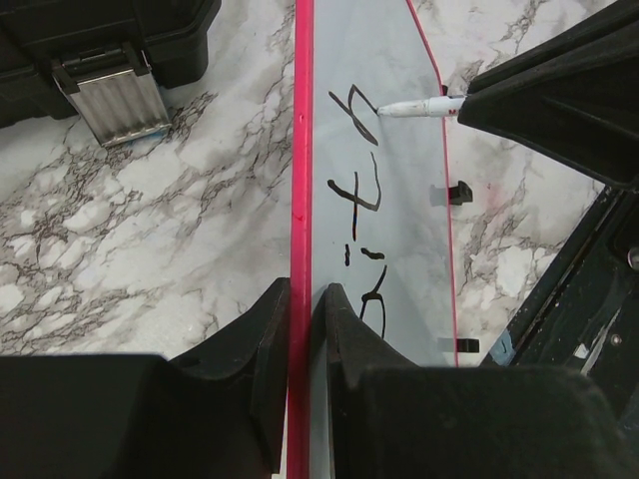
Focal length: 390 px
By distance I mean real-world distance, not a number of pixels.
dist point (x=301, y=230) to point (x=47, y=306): 296 millimetres
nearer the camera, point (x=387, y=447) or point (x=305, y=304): point (x=387, y=447)
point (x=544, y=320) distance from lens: 412 millimetres
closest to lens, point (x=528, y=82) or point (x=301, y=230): point (x=301, y=230)
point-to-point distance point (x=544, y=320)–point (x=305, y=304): 377 millimetres
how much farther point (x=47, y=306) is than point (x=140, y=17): 68 millimetres
